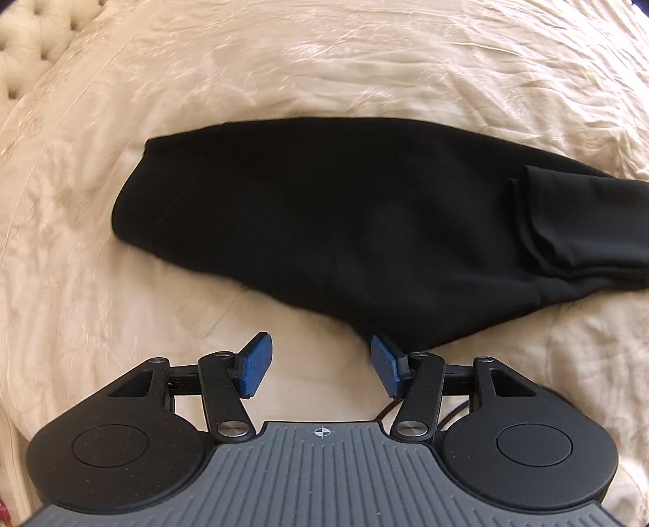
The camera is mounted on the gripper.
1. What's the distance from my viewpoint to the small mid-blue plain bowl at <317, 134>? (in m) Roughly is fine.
not in this picture
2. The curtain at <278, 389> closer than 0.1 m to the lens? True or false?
not in this picture
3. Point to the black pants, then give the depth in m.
<345, 226>, 0.22 m
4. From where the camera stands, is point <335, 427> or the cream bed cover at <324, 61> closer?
point <335, 427>
